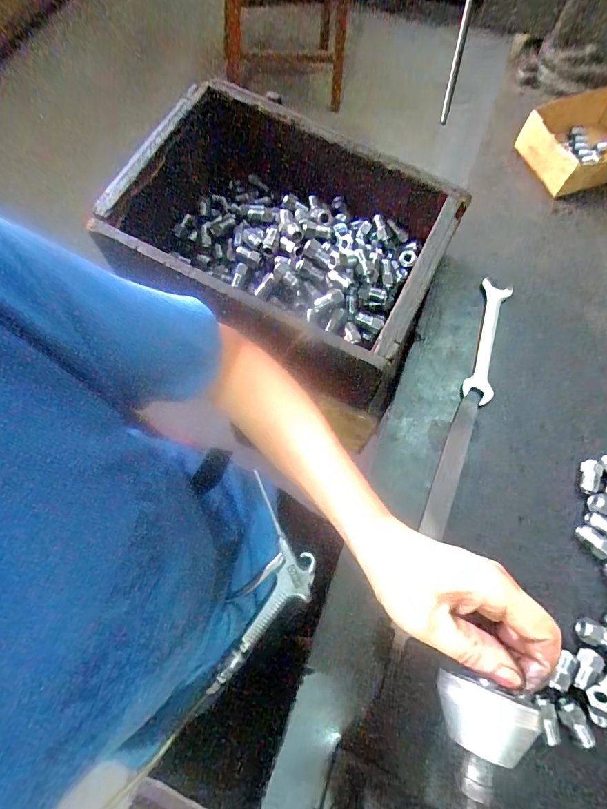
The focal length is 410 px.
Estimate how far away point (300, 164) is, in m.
0.434
